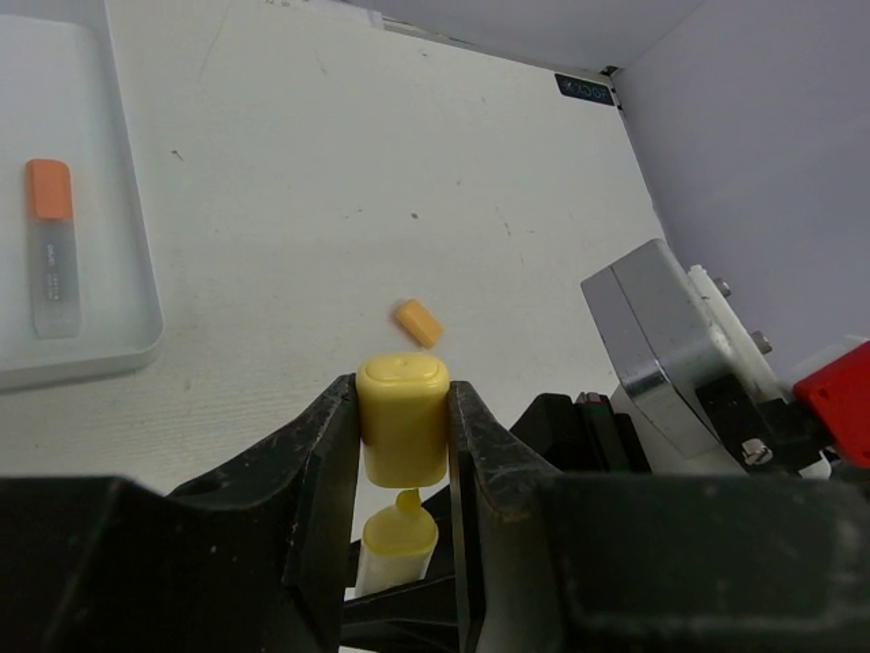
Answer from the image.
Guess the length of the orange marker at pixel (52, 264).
Roughly 11.5 centimeters

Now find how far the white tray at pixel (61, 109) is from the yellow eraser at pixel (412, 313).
Roughly 29.1 centimeters

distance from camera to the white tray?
Roughly 36.8 centimeters

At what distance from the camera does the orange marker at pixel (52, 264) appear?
Roughly 32.8 centimeters

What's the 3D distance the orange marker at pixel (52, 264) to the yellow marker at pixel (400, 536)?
Roughly 29.8 centimeters

